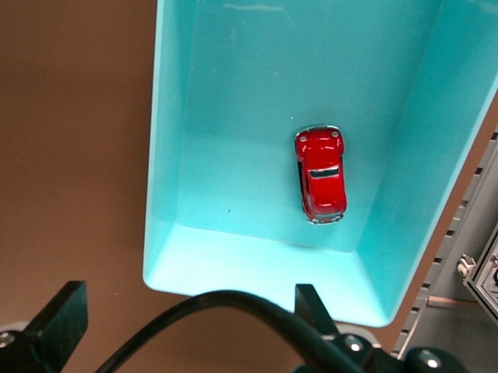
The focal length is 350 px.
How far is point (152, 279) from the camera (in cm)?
33.4
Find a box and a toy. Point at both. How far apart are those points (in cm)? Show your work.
Box: at (169, 170), depth ≈ 35.4 cm
Toy: at (321, 186), depth ≈ 36.1 cm
Gap across the image ≈ 15.5 cm
Depth gap = 36.1 − 35.4 = 0.7 cm
Total distance = √(gap across the image² + depth gap²) = √(15.5² + 0.7²) = 15.5 cm
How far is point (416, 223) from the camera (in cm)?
31.2
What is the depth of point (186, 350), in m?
0.482
